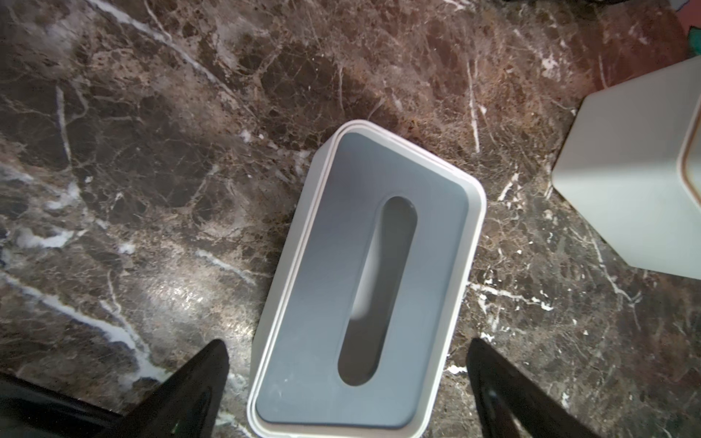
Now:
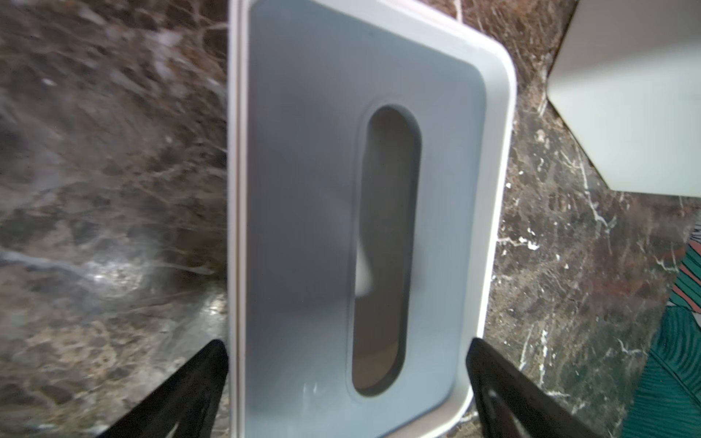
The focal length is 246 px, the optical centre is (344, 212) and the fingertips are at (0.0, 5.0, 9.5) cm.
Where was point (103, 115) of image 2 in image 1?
[268, 192]
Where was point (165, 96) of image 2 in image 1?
[297, 183]
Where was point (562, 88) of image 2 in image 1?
[564, 180]
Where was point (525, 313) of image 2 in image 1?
[542, 370]
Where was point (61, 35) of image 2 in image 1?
[259, 154]
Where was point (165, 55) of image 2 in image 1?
[301, 162]
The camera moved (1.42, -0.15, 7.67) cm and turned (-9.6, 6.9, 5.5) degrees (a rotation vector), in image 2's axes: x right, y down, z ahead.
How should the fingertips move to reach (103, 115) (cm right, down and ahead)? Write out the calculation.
In image 1: (268, 192)
Lens distortion: small
Without the rotation = (268, 192) rotated by (9.6, -6.9, -5.5) degrees = (228, 157)
Parallax in x = 228 − 103 = 125 px
Pixels from centre = 228 − 344 = -116 px
Depth = (focal length × move right − pixels from centre × move ahead) / parallax = (246 × 1.42 − (-116) × 7.67) / 125 = (349.32 − (-889.72)) / 125 = 1239.04 / 125 = 9.9 cm
Right of the camera ≈ -9.7 cm
Down from the camera ≈ -3.7 cm
From the fingertips = (right, down, depth) − fingertips = (-9.7, -3.7, 9.9) − (0.0, 5.0, 9.5) = (-9.7, -8.7, 0.4) cm
Between the fingers? no
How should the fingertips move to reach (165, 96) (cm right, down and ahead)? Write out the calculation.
In image 1: (297, 183)
Lens distortion: small
Without the rotation = (297, 183) rotated by (9.6, -6.9, -5.5) degrees = (258, 145)
Parallax in x = 258 − 165 = 93 px
Pixels from centre = 258 − 344 = -86 px
Depth = (focal length × move right − pixels from centre × move ahead) / parallax = (246 × 1.42 − (-86) × 7.67) / 93 = (349.32 − (-659.62)) / 93 = 1008.94 / 93 = 10.8 cm
Right of the camera ≈ -7.8 cm
Down from the camera ≈ -4.8 cm
From the fingertips = (right, down, depth) − fingertips = (-7.8, -4.8, 10.8) − (0.0, 5.0, 9.5) = (-7.8, -9.8, 1.3) cm
Between the fingers? no
